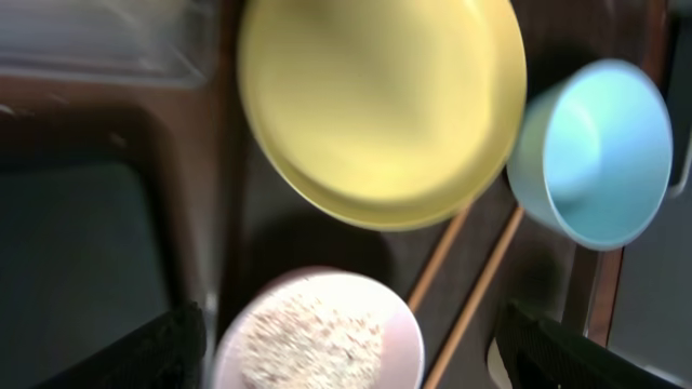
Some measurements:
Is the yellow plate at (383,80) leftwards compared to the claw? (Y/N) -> N
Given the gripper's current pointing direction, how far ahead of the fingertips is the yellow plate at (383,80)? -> about 17.2 centimetres
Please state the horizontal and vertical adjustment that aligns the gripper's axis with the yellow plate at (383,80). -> right 2.3 centimetres / up 3.8 centimetres
